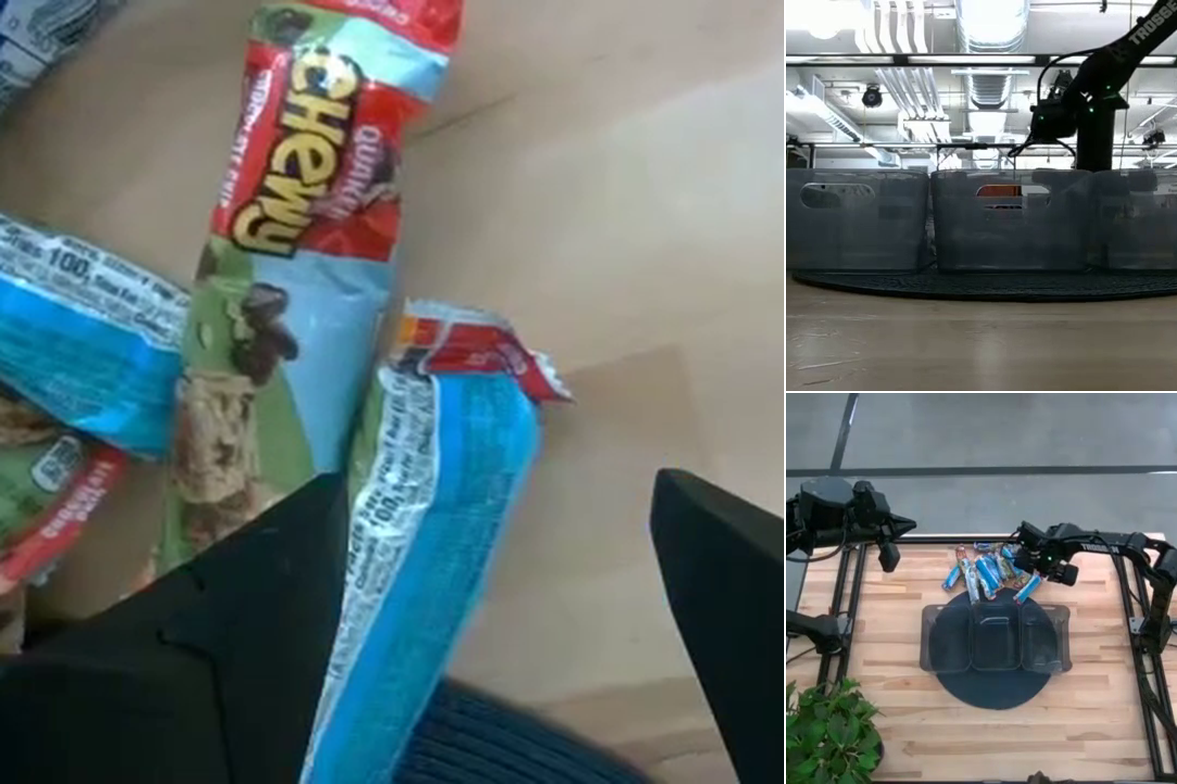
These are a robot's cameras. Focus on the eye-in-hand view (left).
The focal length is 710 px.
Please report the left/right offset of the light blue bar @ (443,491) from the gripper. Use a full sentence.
The TCP must translate sideways to align with the light blue bar @ (443,491), by 1.2 cm to the left.
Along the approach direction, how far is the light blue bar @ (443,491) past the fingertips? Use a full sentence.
Depth-wise, along the approach, the light blue bar @ (443,491) lies in front of the fingers by 1.5 cm.
